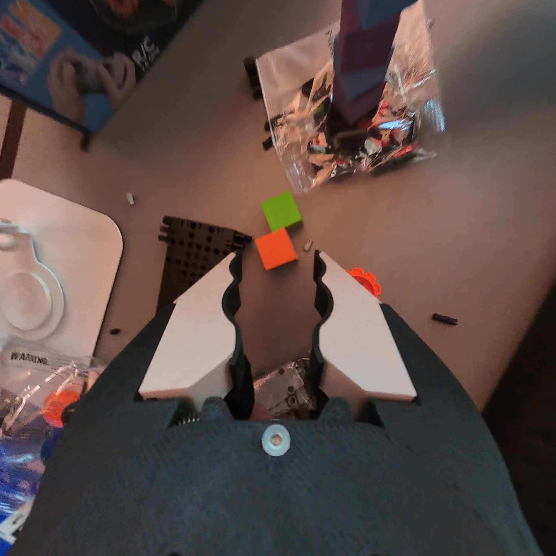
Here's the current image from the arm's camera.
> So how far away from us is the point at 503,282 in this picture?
Estimated at 17.9 centimeters.
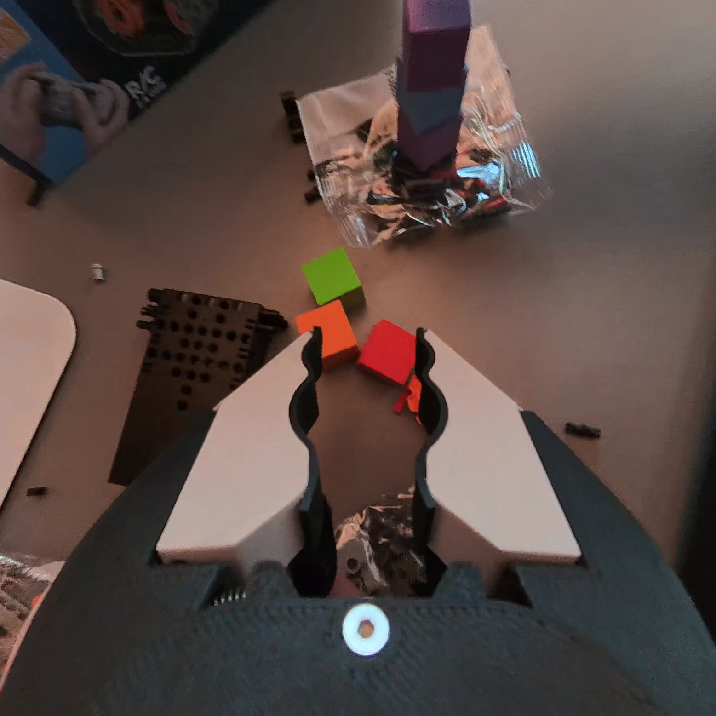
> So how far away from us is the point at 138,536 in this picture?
Estimated at 6.5 centimeters.
